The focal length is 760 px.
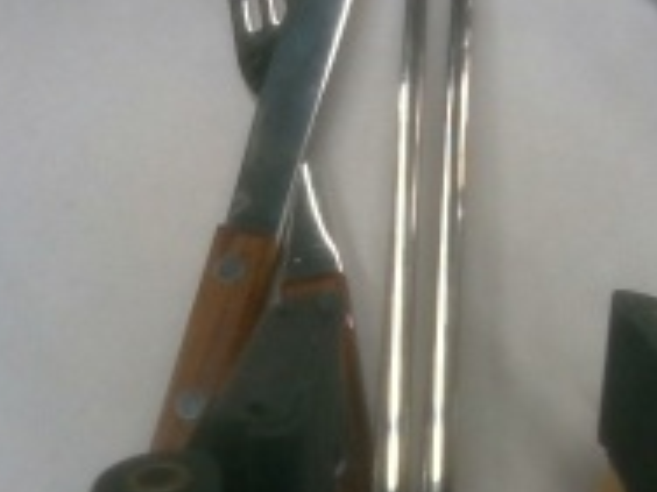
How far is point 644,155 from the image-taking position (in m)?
0.152

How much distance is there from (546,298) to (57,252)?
0.111 m

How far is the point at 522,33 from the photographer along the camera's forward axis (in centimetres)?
16.8

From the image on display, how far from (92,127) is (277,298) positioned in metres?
0.069

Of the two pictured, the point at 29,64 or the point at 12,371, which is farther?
the point at 29,64

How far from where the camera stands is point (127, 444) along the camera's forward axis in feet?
0.531

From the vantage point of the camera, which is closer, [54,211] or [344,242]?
[344,242]

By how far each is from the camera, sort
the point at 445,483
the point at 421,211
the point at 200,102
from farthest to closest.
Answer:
the point at 200,102 → the point at 421,211 → the point at 445,483

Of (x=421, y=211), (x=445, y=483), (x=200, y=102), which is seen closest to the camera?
(x=445, y=483)

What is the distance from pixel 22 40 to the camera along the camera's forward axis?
204 mm

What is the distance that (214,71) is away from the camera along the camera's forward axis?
0.186 meters

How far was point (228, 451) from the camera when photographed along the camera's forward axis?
71mm

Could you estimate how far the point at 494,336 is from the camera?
14.8 centimetres

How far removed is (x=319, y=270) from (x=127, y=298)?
1.84 inches

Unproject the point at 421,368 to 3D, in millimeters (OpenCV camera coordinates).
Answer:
(19, 25, 150)

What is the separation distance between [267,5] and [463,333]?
0.091 metres

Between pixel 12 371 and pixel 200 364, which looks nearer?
pixel 200 364

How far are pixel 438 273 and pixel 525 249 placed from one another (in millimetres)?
18

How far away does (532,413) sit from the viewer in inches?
5.58

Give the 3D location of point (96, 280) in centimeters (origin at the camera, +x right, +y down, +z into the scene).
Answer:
(-5.2, 0.8, 17.6)

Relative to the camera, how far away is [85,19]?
7.92 inches

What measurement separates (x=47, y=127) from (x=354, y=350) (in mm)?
99

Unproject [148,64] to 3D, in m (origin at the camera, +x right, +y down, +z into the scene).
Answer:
(-0.043, -0.043, 0.191)
